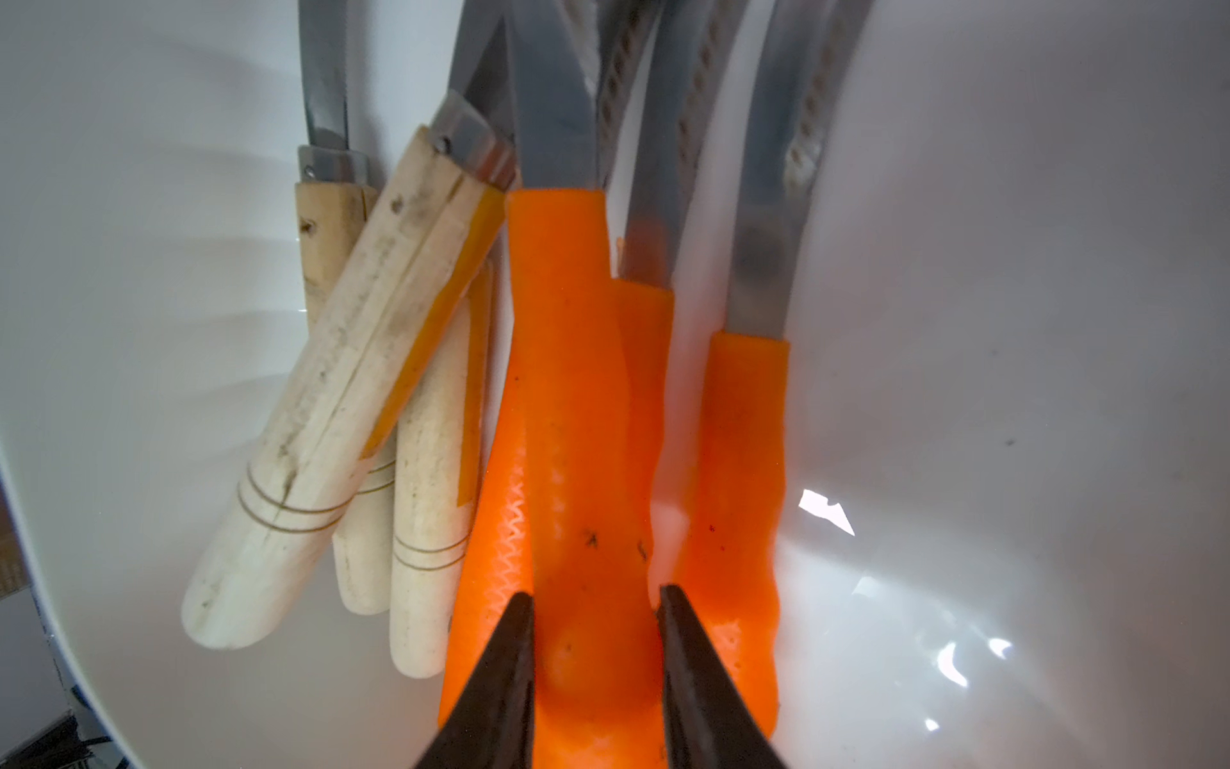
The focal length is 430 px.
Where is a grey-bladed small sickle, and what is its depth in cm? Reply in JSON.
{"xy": [813, 30], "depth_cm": 7.7}
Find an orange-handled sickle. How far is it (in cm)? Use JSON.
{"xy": [724, 570], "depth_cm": 9.5}
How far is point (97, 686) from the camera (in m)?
0.129
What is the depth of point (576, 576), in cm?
7.6
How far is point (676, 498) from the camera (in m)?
0.114
